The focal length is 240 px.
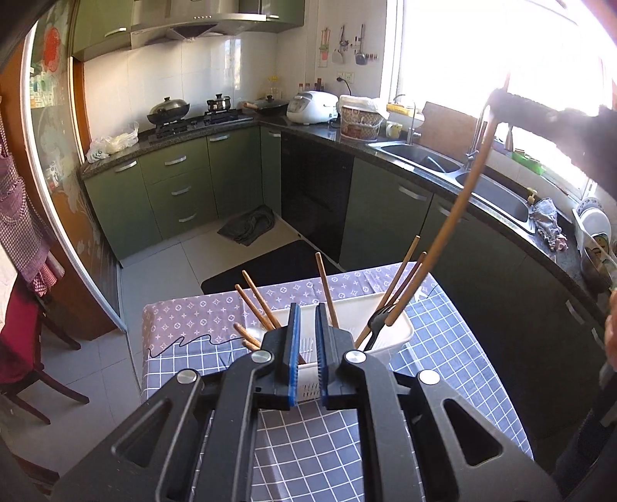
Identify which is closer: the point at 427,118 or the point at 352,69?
the point at 427,118

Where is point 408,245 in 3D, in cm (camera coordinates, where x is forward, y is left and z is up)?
(93.7, -42.8, 3.2)

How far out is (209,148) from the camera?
4.541ft

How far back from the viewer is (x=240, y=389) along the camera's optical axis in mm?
63

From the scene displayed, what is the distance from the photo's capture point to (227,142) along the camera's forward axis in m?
1.44

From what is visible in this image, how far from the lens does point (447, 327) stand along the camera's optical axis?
0.39 metres

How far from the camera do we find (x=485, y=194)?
86.3cm

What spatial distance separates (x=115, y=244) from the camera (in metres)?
1.28

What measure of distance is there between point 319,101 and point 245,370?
149.9 centimetres

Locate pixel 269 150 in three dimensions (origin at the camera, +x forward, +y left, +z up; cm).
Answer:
(154.3, 26.0, 71.8)

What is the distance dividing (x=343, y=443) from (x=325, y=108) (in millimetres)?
1527

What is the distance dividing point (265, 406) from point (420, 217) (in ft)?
2.98

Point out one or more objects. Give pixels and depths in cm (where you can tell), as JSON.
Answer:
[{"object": "black fork", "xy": [376, 323], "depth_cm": 24.3}, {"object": "checked tablecloth", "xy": [444, 367], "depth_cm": 32.4}, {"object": "red chair", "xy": [16, 336]}, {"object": "white slotted basket", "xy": [401, 328], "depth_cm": 22.1}, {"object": "double sink", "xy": [420, 158], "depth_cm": 104.9}, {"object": "black floor mat", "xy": [278, 267], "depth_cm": 150.5}]

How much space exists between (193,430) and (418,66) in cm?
177.1

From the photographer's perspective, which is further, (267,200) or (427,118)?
(267,200)

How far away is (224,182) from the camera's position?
5.297 ft

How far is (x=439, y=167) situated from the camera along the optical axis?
0.90 m

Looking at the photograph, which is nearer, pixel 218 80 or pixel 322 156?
pixel 322 156
